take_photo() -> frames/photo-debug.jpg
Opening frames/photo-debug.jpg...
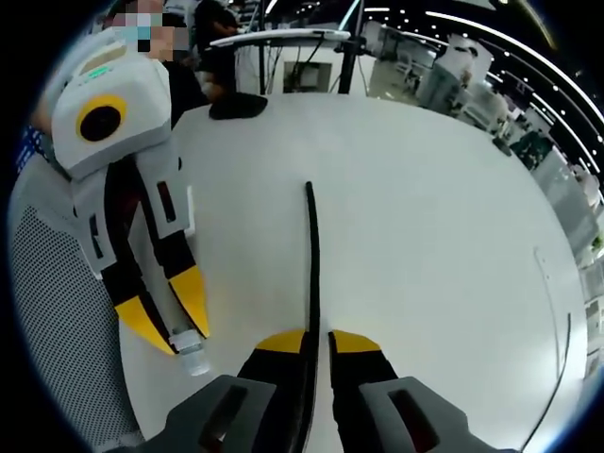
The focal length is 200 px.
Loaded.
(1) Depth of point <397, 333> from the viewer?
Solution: 4.9 inches or so.
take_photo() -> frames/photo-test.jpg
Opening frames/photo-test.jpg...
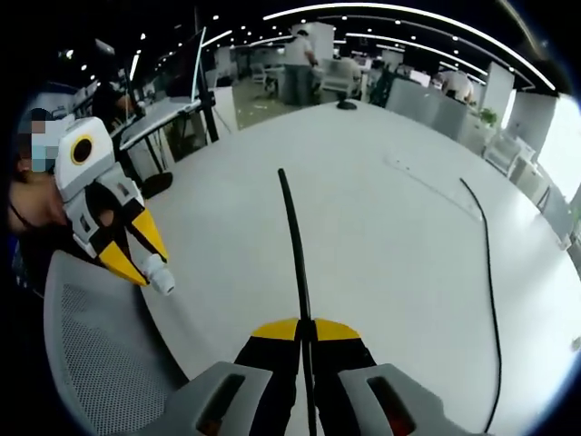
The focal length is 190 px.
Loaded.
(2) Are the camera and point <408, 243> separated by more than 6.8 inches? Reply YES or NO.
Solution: YES.
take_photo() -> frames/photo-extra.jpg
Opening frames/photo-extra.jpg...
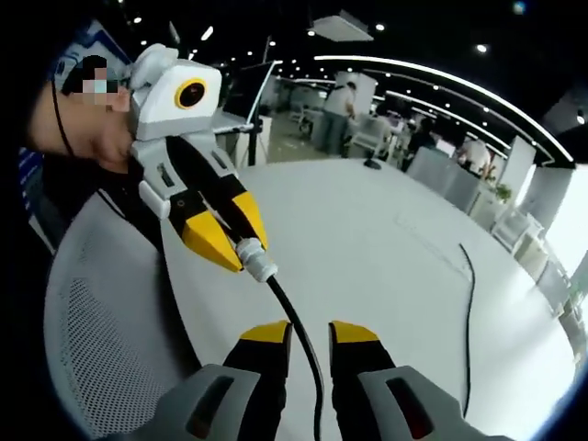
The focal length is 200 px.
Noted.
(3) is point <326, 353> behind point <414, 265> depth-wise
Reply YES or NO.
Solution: NO.
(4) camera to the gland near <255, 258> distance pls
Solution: Close to 5.1 inches.
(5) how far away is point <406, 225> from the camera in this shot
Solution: 20.6 inches or so.
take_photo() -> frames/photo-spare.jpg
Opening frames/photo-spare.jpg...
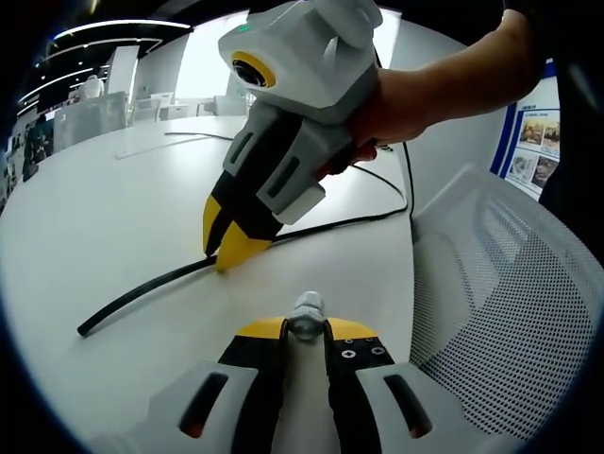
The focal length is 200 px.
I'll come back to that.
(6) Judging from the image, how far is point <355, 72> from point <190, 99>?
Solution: Around 183.0 inches, point to point.
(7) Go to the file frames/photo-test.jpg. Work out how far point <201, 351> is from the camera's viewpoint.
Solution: It's 6.9 inches away.
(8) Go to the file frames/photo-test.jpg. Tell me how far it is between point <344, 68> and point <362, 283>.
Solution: It comes to 116.0 inches.
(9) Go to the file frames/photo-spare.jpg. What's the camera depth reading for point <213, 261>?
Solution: Around 6.1 inches.
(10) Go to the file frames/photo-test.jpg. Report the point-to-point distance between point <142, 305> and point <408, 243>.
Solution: About 17.6 inches apart.
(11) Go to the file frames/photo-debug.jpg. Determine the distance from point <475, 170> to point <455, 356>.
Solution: The distance is about 13.1 inches.
